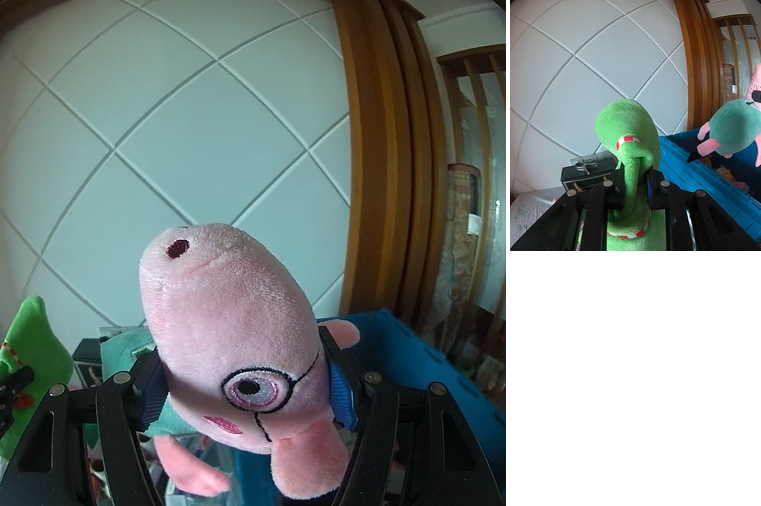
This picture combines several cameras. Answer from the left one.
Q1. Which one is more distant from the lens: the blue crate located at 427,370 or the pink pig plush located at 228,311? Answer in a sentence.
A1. Comparing the blue crate located at 427,370 with the pink pig plush located at 228,311, the object at greater depth is the blue crate.

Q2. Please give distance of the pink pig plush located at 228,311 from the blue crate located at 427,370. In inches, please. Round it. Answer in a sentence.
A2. The real-world distance between the pink pig plush located at 228,311 and the blue crate located at 427,370 is approximately 20 in.

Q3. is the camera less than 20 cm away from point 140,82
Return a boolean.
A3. false

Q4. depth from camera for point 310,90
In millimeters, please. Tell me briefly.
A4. In camera coordinates, point 310,90 has a depth of 646 mm.

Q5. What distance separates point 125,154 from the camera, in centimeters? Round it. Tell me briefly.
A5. Point 125,154 lies at roughly 56 cm from the camera.

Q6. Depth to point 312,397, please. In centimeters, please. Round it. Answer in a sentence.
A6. From the viewpoint of this photo, point 312,397 is 8 cm away.

